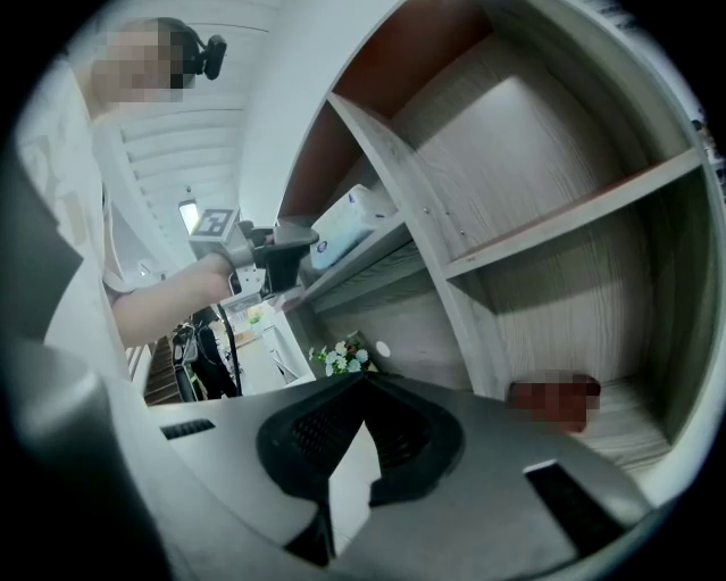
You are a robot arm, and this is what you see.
estimated depth of the spot at pixel (352, 299) ... 49.3 cm
viewer distance to the spot at pixel (415, 405) ... 6.5 cm
deeper object, the spot at pixel (244, 185) vs the spot at pixel (515, 209) ... The spot at pixel (244, 185)
